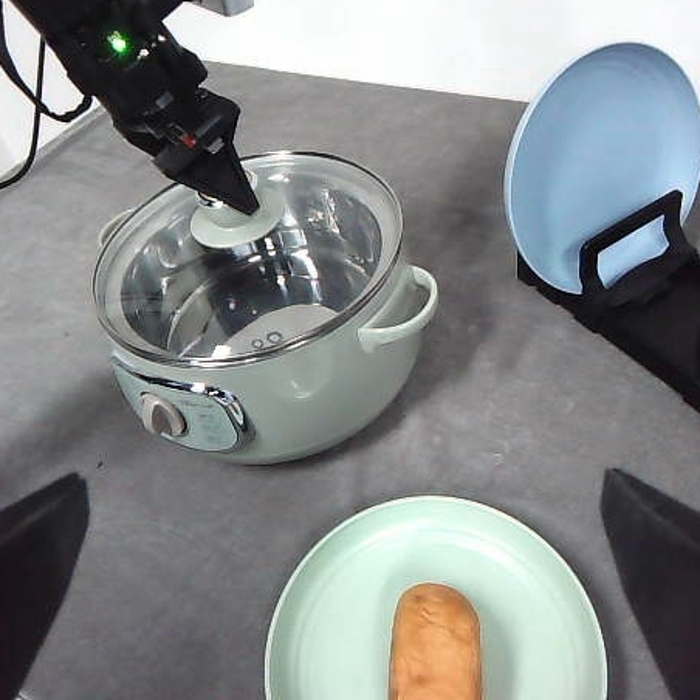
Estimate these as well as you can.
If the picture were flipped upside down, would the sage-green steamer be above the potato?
no
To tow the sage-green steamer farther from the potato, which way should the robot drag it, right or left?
left
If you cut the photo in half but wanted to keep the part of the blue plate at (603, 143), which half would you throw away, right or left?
left
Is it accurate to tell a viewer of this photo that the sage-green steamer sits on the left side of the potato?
yes
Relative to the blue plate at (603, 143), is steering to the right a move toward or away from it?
toward
